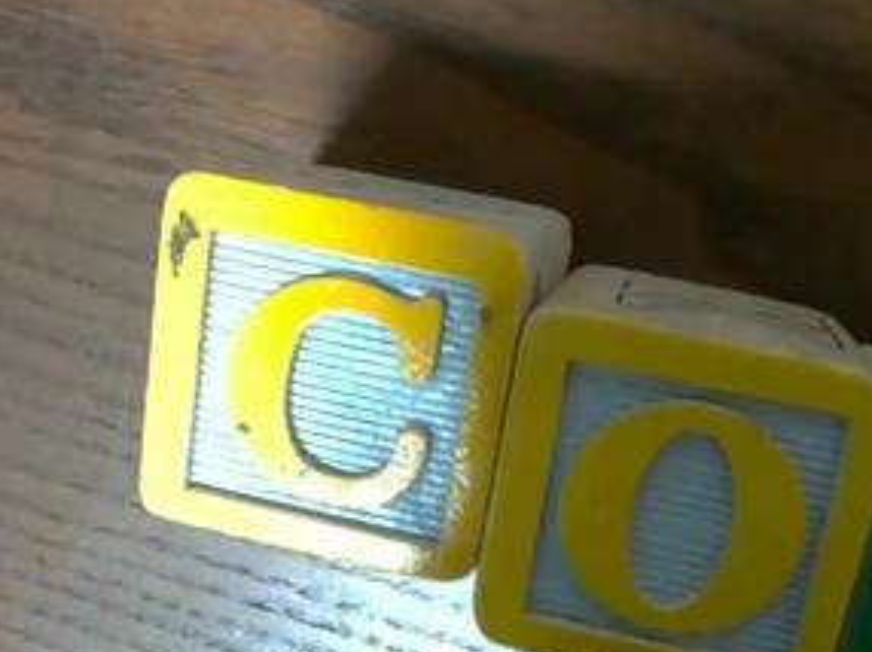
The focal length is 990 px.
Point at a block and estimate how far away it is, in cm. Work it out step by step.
Position in the image: (352, 281)
Edges: (154, 332), (505, 396)
Size in the image = sqrt((505 - 154)^2 + (396 - 332)^2) = 357 px
Physical size ≈ 2.9 cm
Distance = focal length * physical size / size in the image = 990 * 2.9 / 357 = 8.0 cm
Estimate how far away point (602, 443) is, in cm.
7.8
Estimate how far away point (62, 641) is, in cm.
12.3
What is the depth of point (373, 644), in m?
0.119
